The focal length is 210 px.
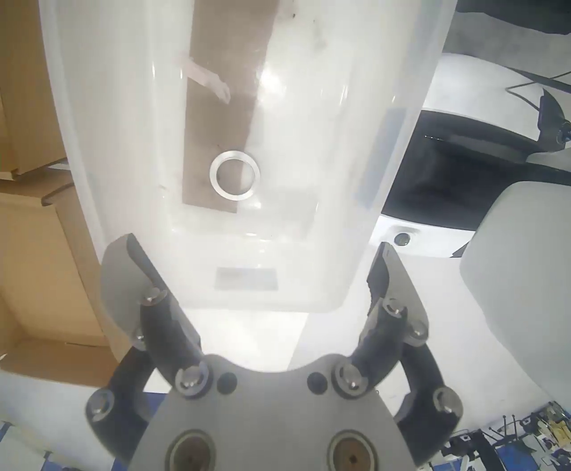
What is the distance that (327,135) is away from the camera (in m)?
0.206

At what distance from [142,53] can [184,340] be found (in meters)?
0.223

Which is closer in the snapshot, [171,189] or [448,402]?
[448,402]

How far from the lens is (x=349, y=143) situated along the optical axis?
0.210m

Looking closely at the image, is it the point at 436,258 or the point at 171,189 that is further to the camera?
the point at 436,258

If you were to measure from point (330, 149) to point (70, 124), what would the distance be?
25.1 centimetres

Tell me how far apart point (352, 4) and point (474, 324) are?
182.2 centimetres

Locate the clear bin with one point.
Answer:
(392,134)

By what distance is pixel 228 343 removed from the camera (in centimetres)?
36.0

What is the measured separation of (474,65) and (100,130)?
0.815 meters

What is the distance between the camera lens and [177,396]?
0.183ft

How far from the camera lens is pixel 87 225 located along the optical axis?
0.687 feet

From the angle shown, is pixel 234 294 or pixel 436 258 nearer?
pixel 234 294

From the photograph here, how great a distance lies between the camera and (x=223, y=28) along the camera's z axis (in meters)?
0.160

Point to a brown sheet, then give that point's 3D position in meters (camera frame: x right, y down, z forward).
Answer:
(223, 67), at (-0.044, -0.141, 0.174)

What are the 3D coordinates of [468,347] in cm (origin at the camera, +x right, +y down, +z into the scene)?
(134.6, 79.0, 140.5)

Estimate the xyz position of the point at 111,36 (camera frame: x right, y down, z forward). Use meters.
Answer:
(-0.135, -0.162, 0.157)

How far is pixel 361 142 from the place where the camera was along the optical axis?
0.689ft

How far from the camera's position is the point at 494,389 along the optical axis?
1709mm
